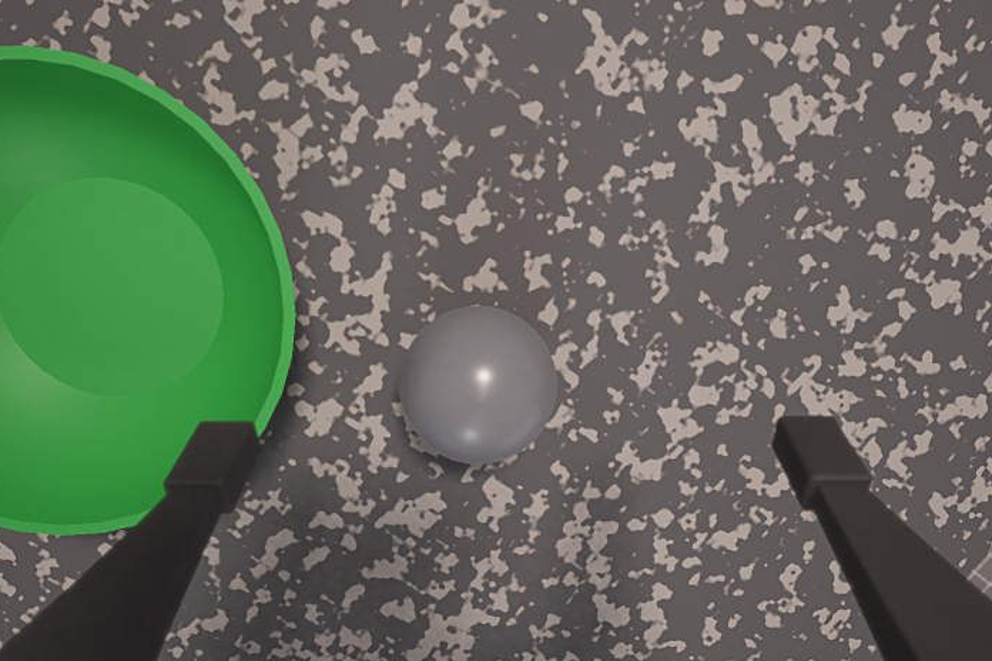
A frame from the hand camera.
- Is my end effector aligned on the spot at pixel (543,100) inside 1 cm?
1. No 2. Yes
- 1. No
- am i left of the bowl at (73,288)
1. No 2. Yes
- 1. No
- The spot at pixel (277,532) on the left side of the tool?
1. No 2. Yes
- 2. Yes
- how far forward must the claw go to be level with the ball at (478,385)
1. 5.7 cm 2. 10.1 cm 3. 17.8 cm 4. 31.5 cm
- 1. 5.7 cm
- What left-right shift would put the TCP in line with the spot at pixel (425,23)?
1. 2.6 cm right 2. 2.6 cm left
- 2. 2.6 cm left
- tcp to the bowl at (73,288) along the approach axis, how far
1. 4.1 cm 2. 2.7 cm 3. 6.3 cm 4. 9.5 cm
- 4. 9.5 cm
